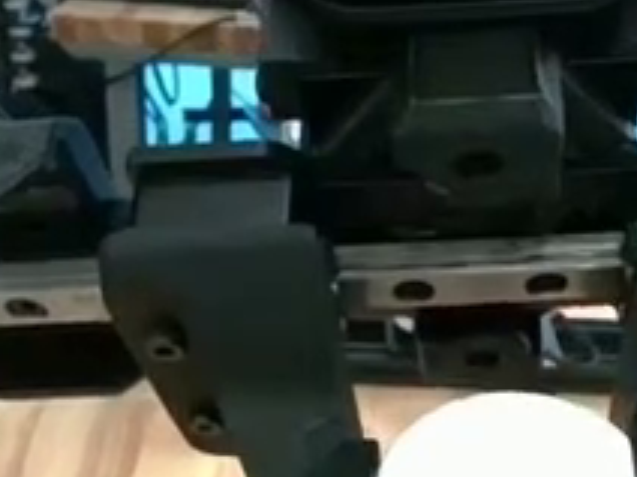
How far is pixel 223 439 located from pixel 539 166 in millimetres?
64

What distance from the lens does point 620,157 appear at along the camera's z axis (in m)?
0.137

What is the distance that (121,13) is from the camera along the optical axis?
1595 millimetres

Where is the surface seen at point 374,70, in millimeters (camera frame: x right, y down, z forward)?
(8, -23, 136)

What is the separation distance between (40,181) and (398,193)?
49mm

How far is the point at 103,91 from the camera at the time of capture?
163.8cm

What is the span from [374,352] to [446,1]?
1.703 ft

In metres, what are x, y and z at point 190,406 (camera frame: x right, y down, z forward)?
(-0.019, 0.025, 0.146)

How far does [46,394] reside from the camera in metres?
0.176

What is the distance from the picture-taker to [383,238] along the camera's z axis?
147 millimetres

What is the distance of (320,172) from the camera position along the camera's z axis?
13.9 cm

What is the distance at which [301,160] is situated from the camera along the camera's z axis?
139 millimetres

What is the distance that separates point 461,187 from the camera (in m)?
0.134

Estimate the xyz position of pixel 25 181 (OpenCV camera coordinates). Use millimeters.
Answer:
(-38, -7, 136)

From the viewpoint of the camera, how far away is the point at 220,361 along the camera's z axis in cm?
12.8
